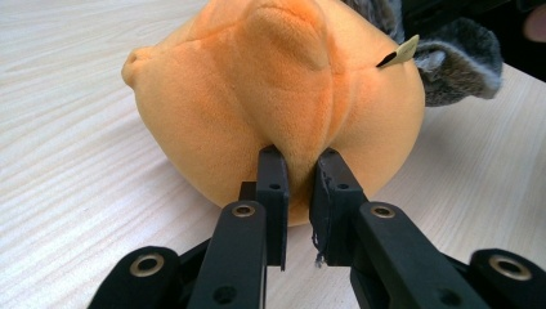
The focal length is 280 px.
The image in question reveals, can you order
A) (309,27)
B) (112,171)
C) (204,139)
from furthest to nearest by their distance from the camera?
1. (112,171)
2. (204,139)
3. (309,27)

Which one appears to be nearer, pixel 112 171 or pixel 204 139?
pixel 204 139

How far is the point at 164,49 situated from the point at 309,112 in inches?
2.26

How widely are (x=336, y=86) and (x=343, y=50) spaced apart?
1.2cm

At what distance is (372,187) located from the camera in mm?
122

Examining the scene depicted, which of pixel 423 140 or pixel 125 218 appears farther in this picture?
pixel 423 140

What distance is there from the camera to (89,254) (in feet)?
0.441

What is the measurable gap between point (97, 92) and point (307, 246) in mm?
182

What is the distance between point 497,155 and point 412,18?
162 mm

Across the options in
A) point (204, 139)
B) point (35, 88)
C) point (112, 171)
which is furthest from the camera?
point (35, 88)

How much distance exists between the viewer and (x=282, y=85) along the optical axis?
84 millimetres

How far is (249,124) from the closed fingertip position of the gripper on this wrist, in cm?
3.1

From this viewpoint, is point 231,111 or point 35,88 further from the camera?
point 35,88

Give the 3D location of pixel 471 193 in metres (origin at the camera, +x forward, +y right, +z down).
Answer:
(0.198, 0.142, 0.028)

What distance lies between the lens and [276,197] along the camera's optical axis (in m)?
0.076

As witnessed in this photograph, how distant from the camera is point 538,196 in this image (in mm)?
207

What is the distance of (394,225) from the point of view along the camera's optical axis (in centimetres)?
6.5

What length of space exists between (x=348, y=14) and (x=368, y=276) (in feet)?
0.271

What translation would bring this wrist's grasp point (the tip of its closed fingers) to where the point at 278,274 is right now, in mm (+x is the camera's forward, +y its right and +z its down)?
(29, -7, 54)

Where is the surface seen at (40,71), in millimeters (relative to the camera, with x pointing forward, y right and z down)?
(205, -172, -62)

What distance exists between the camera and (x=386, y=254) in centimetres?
5.7

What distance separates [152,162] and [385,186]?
0.501 ft

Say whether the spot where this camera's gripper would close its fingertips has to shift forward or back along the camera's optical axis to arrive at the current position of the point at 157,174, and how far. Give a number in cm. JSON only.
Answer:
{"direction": "forward", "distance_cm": 5.4}

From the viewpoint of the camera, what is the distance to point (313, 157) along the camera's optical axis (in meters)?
0.092

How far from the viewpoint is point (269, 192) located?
0.076 m

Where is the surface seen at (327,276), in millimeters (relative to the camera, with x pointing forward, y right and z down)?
(146, 29, 64)

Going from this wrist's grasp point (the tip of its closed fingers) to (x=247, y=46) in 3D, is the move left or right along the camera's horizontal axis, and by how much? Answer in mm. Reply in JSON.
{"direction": "left", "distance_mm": 17}
